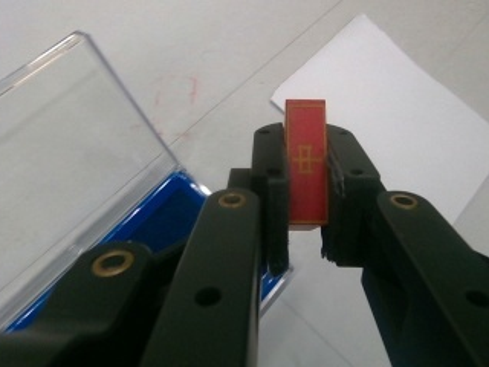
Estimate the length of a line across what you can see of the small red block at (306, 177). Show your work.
Physical span ≈ 3.9 cm
Edges: (306, 100), (306, 225)
Span in pixels = 225 - 100 = 125 px
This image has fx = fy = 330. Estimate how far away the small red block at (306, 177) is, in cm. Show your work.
Distance = focal length * physical span / span in pixels = 330 * 3.9 / 125 = 10.3 cm
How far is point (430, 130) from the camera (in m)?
0.231
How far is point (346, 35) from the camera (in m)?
0.246
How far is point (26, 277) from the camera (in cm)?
17.3
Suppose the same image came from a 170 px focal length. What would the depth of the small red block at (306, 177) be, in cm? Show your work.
Distance = focal length * physical span / span in pixels = 170 * 3.9 / 125 = 5.3 cm
